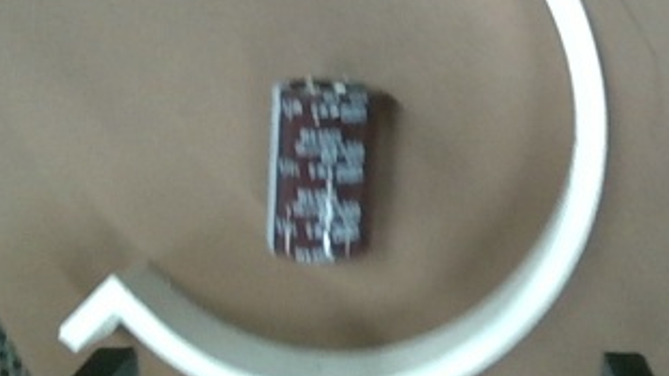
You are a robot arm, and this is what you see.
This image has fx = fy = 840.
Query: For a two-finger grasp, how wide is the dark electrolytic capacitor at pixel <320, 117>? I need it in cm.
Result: It measures about 2.5 cm.
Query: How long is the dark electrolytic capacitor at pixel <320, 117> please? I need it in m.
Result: Probably 0.048 m.
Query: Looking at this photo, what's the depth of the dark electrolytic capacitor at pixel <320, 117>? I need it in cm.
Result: The camera is 22.1 cm from the dark electrolytic capacitor at pixel <320, 117>.
